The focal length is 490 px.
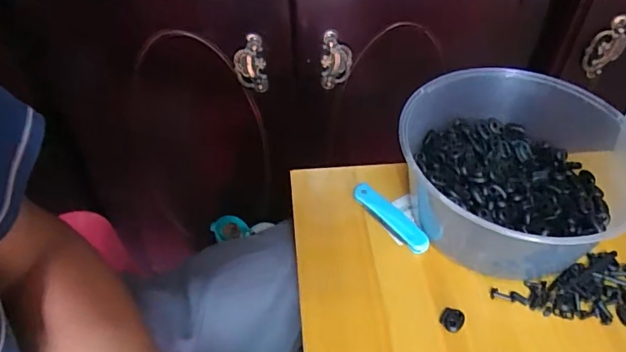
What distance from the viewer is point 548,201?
475 millimetres

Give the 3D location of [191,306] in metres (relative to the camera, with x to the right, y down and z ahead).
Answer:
(-0.121, 0.130, 0.496)

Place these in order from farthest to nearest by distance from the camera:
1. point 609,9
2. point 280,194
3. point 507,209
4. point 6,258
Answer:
point 280,194
point 609,9
point 507,209
point 6,258

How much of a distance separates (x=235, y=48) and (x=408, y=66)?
0.762ft

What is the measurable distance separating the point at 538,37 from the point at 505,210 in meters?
0.288

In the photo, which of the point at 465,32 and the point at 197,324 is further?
the point at 465,32

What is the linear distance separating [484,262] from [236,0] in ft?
1.331

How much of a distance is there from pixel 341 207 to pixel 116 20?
34.4cm

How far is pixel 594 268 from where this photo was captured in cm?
46.0

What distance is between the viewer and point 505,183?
491 millimetres

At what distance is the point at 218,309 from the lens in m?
0.495

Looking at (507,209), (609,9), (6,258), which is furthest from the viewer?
(609,9)

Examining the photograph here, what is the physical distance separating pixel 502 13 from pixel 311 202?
349mm

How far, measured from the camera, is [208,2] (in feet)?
1.899

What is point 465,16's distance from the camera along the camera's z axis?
615 mm

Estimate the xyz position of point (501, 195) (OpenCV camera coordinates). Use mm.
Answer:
(188, 19, 483)

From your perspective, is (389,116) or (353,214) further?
(389,116)

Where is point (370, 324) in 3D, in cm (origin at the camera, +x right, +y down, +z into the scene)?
(4.8, 12.3, 40.9)

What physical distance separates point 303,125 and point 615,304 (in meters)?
0.451

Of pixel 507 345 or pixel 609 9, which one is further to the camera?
pixel 609 9

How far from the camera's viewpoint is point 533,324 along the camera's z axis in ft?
1.415

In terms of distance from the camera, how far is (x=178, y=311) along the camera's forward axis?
0.493m

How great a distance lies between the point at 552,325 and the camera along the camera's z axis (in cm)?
43.1
